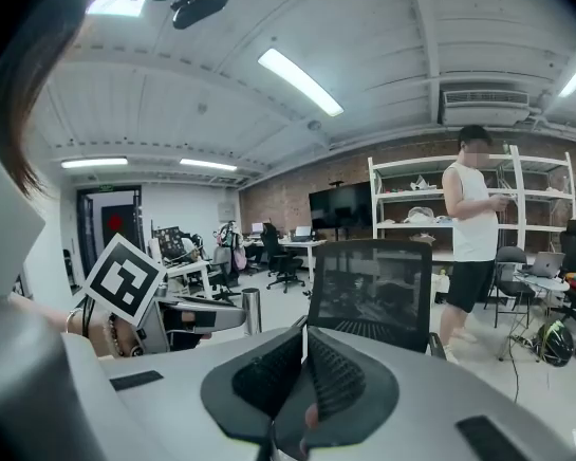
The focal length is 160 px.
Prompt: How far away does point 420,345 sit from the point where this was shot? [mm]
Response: It's about 366 mm away.

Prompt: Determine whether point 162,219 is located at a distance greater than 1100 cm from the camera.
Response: No.

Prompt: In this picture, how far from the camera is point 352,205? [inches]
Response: It's about 105.3 in away.

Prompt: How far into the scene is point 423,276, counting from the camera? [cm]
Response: It's 45.6 cm away.

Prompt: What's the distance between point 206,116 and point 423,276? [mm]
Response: The distance is about 3357 mm.

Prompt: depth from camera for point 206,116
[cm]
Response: 232.1 cm, roughly.

